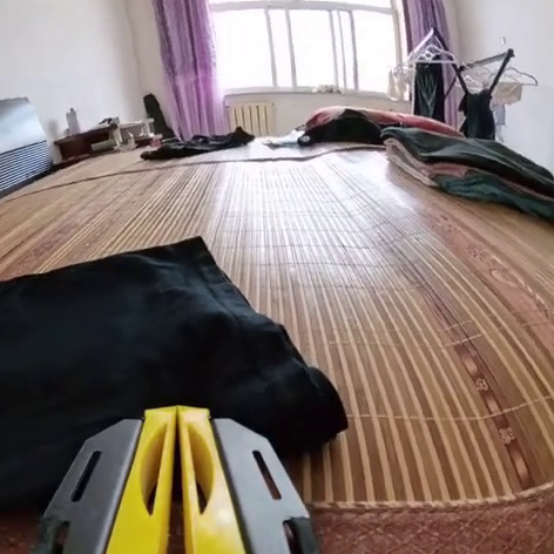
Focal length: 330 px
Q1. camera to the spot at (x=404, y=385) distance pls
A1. Approximately 270 mm.

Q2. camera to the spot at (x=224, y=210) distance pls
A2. Approximately 709 mm.

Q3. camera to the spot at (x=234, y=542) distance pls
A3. Approximately 55 mm.

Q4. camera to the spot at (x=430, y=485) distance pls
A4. Approximately 186 mm.

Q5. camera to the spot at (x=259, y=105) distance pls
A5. Approximately 4772 mm.

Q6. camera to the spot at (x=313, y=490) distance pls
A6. Approximately 181 mm.

